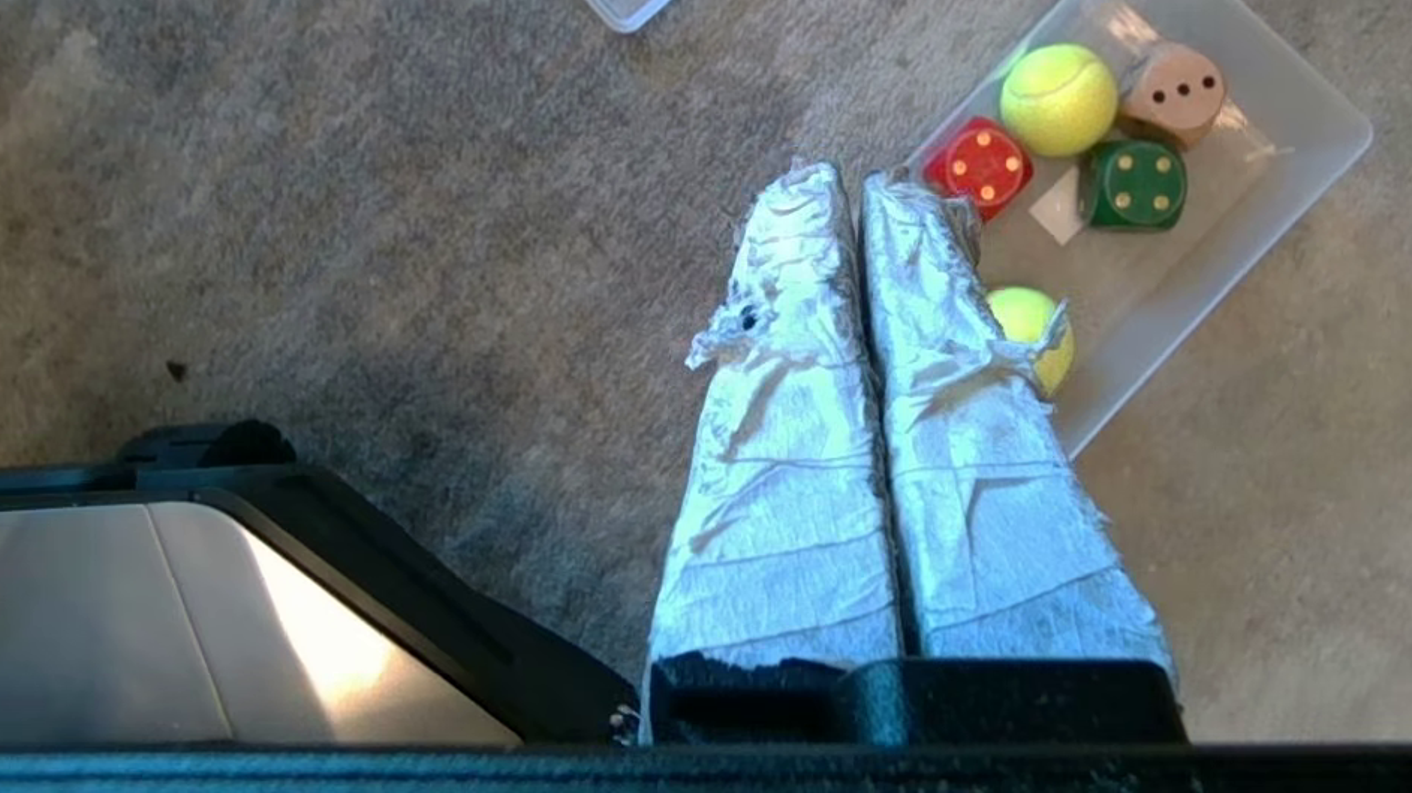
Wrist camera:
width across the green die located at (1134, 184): 0.058 m
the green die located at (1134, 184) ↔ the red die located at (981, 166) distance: 0.088 m
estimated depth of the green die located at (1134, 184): 0.544 m
